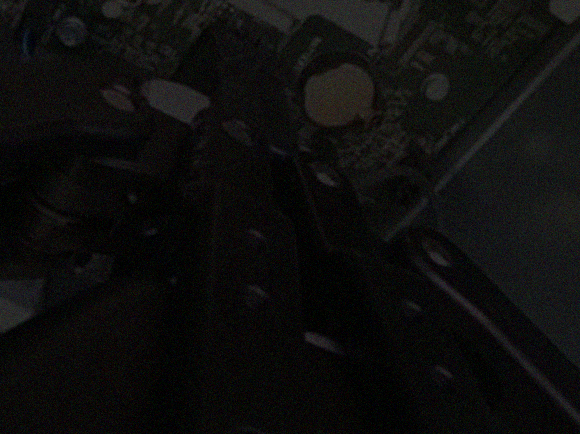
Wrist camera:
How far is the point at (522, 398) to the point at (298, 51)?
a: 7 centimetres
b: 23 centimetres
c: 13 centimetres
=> c
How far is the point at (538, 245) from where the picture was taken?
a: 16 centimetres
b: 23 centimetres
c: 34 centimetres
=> b
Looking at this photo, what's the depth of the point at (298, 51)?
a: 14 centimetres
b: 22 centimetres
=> b
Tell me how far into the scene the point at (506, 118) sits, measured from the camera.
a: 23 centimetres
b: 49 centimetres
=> a
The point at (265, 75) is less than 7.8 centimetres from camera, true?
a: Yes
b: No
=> b
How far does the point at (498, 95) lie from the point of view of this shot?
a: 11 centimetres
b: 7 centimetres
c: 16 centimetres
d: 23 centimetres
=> d
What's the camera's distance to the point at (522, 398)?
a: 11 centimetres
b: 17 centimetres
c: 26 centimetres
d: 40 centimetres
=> a
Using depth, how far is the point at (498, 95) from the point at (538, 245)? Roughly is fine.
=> 4 centimetres
